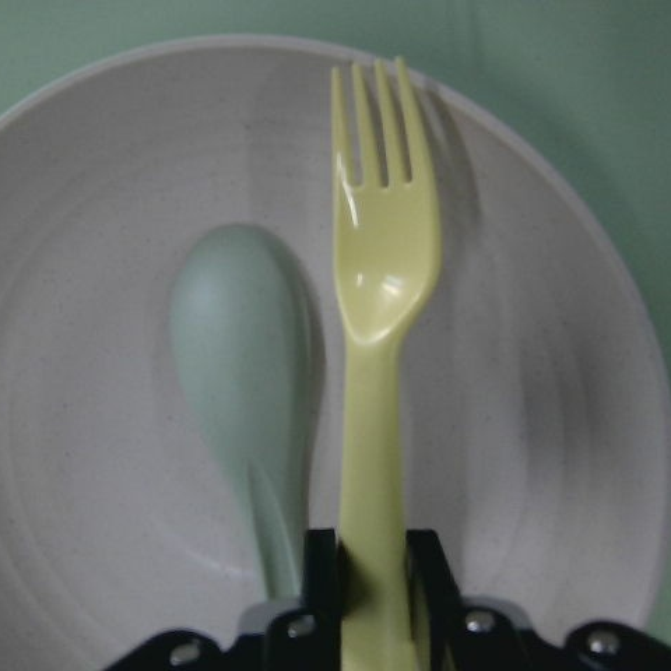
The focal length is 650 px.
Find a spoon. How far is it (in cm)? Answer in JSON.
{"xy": [243, 379], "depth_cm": 15.8}
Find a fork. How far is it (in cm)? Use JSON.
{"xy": [379, 350], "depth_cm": 15.8}
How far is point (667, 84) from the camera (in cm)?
15.8
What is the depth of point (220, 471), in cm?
17.8
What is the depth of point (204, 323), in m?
0.16
